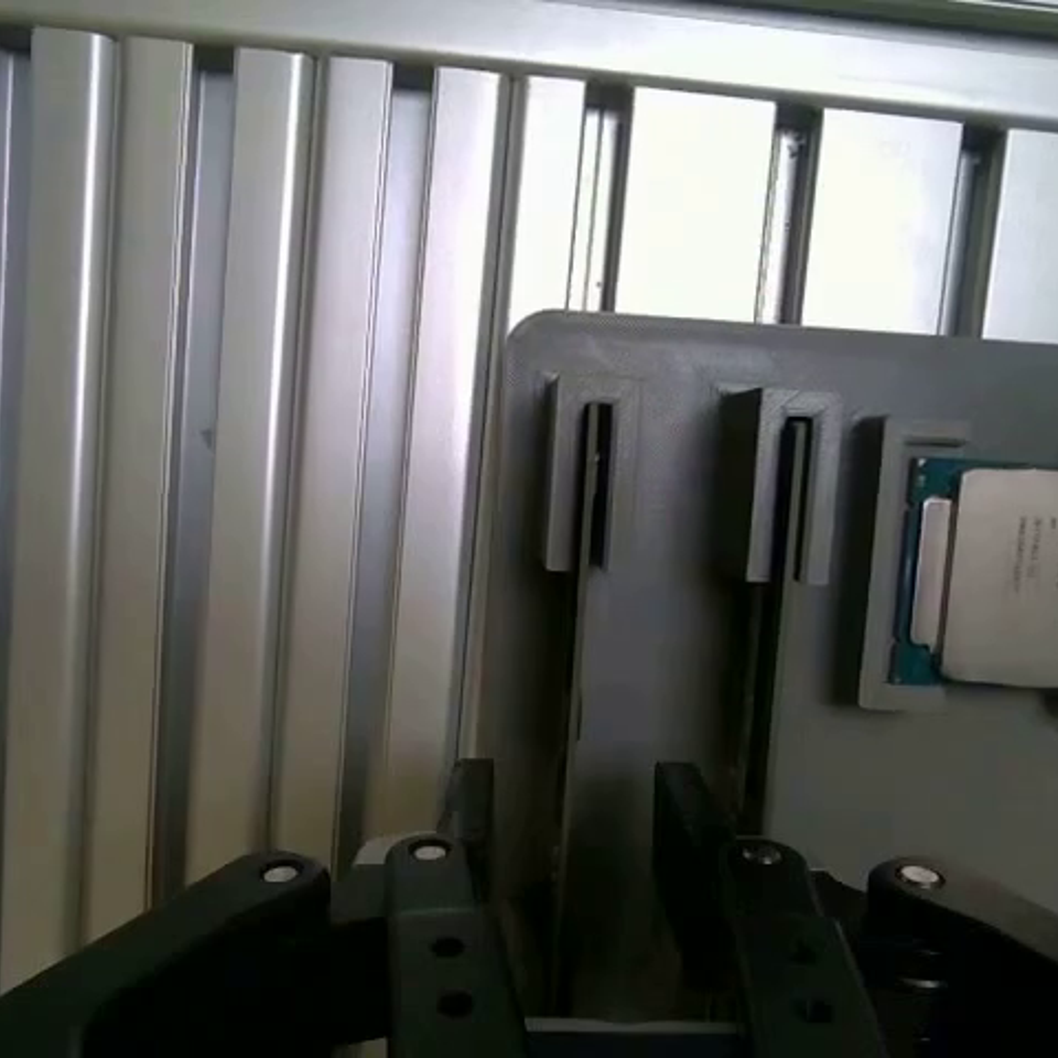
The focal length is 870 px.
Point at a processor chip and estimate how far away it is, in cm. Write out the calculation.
Position in the image: (1032, 563)
Endpoints: (1026, 686), (1036, 468)
Apparent size = √((1036 - 1026)² + (686 - 468)²) = 218 px
True size ≈ 4.3 cm
Depth = focal length · true size / apparent size = 870 · 4.3 / 218 = 17.2 cm
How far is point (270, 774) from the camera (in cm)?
18.8
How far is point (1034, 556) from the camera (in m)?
0.166
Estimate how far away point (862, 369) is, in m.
0.176
